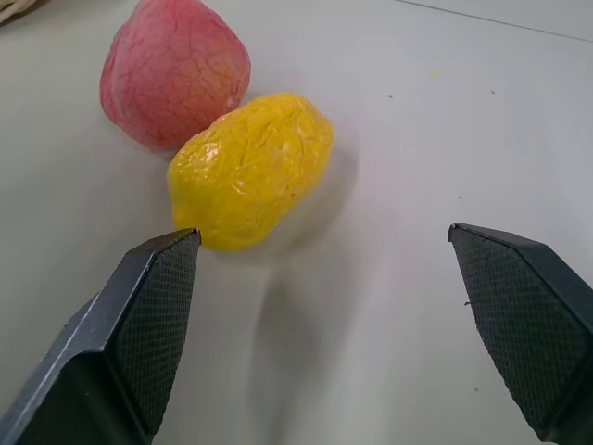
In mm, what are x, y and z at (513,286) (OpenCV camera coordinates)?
(45, 13, 74)

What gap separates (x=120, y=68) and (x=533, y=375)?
6.56 inches

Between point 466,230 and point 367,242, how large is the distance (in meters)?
0.063

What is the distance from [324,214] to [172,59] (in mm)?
89

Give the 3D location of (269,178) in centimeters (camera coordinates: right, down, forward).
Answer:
(-0.8, -1.6, 13.4)

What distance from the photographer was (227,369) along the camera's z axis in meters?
0.122

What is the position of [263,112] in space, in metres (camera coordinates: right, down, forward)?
(-0.011, -0.042, 0.141)

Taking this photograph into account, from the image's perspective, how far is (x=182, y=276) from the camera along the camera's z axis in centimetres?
8.7

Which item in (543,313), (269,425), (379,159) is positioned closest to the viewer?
(543,313)

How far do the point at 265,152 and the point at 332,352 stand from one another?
0.248ft

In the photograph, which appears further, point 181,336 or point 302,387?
point 302,387

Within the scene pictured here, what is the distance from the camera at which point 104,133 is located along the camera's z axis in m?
0.185

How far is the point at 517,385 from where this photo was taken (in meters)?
0.073

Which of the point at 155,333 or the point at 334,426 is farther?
the point at 334,426

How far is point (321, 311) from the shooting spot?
0.450 feet

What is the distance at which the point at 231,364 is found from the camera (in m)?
0.123

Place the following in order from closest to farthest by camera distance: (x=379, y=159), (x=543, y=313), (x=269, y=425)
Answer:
1. (x=543, y=313)
2. (x=269, y=425)
3. (x=379, y=159)

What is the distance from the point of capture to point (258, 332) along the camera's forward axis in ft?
0.428

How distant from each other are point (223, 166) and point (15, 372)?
95 millimetres

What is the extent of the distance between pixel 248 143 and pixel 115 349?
9.1 centimetres

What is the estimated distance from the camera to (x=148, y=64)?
144 millimetres

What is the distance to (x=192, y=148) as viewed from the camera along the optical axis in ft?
0.435

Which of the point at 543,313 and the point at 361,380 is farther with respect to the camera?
the point at 361,380
